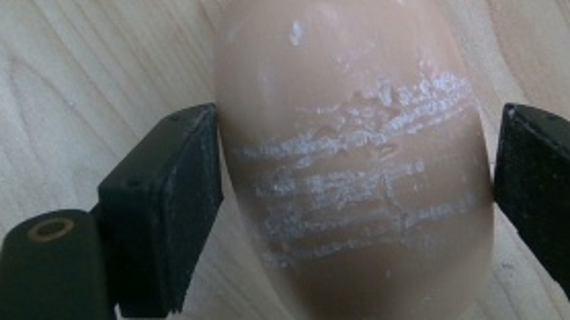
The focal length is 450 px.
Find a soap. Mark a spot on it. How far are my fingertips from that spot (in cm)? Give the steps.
Where the fingertips would meet: pixel (368, 146), depth ≈ 11.2 cm
Soap: pixel (359, 148), depth ≈ 7.8 cm
Ahead = object depth - fingertip depth = 7.8 - 11.2 = -3.4 cm
Right of the fingertips ≈ -0.4 cm
Down from the fingertips ≈ -0.2 cm
Straight-line distance = √(ahead² + right² + down²) = √((-3.4)² + (-0.4)² + (-0.2)²) = 3.4 cm
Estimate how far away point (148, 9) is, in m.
0.110
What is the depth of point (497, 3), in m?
0.118
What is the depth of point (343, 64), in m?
0.077
